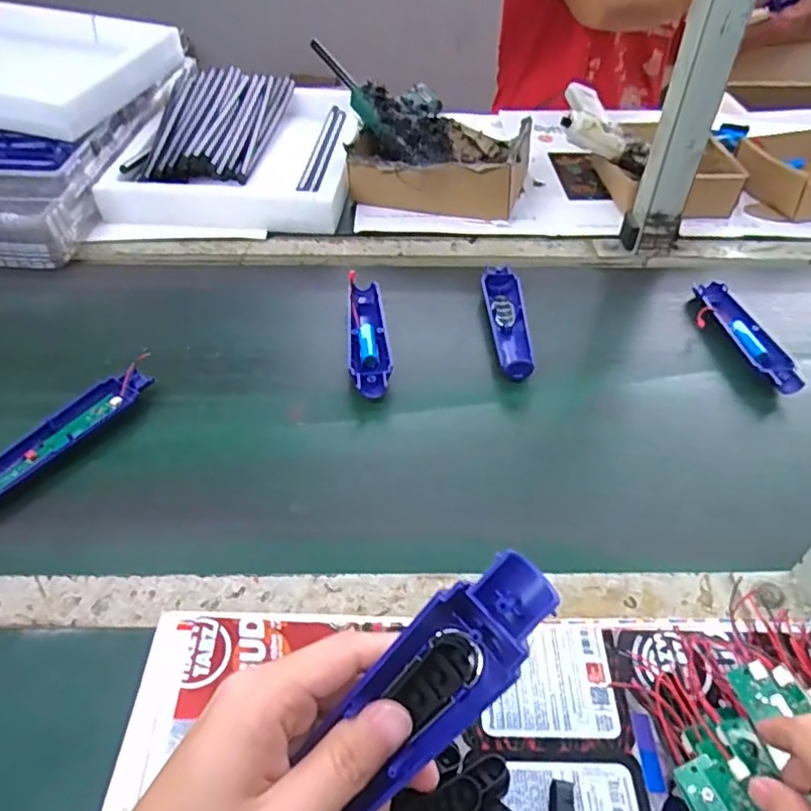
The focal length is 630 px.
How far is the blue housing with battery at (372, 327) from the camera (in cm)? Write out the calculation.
Edges: (371, 282), (373, 400)
True size ≈ 11.6 cm
Apparent size = sqrt((373 - 371)^2 + (400 - 282)^2) = 118 px
Distance from the camera = focal length * true size / apparent size = 630 * 11.6 / 118 = 61.9 cm
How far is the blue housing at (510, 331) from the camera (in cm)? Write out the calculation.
Edges: (497, 267), (520, 381)
True size ≈ 11.8 cm
Apparent size = sqrt((520 - 497)^2 + (381 - 267)^2) = 116 px
Distance from the camera = focal length * true size / apparent size = 630 * 11.8 / 116 = 64.1 cm
